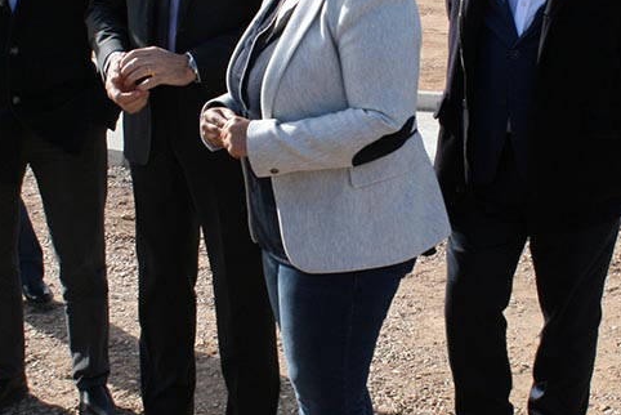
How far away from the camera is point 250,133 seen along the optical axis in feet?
9.36

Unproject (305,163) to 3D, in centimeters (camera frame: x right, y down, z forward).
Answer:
(-1, -11, 280)

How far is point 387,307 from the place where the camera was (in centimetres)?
297

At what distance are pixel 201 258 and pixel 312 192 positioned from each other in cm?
339

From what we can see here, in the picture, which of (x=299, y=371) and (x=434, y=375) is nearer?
(x=299, y=371)

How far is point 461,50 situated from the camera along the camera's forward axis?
3.58 metres

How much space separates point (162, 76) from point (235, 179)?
39 centimetres

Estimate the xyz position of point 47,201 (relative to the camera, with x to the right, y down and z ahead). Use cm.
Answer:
(-96, -2, 436)

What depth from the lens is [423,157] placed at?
3028mm

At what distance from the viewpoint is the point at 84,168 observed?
429 centimetres

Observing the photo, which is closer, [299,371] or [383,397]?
[299,371]

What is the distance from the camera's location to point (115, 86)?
11.6 ft

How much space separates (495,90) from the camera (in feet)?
11.7

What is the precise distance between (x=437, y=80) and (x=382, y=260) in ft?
26.0

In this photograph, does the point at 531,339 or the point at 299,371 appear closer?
the point at 299,371

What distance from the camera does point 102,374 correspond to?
14.2 feet

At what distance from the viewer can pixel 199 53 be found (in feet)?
11.6

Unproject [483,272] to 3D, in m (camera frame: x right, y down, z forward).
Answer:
(0.54, 0.20, 3.69)

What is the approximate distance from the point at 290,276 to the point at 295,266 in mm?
67

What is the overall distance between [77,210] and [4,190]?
11.2 inches

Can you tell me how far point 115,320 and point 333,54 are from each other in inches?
112
